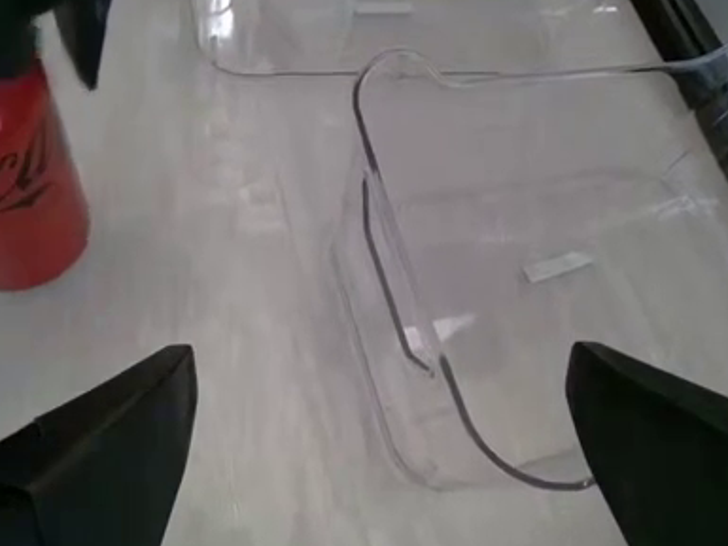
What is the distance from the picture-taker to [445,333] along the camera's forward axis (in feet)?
1.04

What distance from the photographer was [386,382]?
29.9 cm

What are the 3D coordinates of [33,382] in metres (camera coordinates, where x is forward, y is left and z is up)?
(0.261, 0.145, -0.048)

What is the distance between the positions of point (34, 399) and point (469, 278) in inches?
8.63

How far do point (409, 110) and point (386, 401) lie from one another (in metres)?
0.18

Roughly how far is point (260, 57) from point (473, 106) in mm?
135

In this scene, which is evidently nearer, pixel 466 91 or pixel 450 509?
pixel 450 509

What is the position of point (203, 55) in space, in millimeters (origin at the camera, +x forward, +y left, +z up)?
(359, 95, 128)

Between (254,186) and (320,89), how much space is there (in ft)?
0.27

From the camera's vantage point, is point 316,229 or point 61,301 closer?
point 61,301

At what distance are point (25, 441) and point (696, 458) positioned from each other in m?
0.08

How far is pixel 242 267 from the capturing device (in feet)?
1.01

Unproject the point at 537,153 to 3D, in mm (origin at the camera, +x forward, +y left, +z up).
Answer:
(384, -106, 73)

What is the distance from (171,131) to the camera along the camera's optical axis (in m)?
0.33

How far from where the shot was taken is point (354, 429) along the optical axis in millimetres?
285

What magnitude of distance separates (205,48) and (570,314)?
0.26 metres

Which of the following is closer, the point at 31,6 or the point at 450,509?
the point at 31,6

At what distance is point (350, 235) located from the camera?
0.33 meters

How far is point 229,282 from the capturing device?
30.2 centimetres

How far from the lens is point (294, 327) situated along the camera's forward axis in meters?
0.30

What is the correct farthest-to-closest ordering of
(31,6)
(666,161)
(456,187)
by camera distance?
(666,161) > (456,187) > (31,6)

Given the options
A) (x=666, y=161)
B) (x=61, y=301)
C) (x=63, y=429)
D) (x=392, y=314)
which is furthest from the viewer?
(x=666, y=161)

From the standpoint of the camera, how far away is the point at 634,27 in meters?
0.46
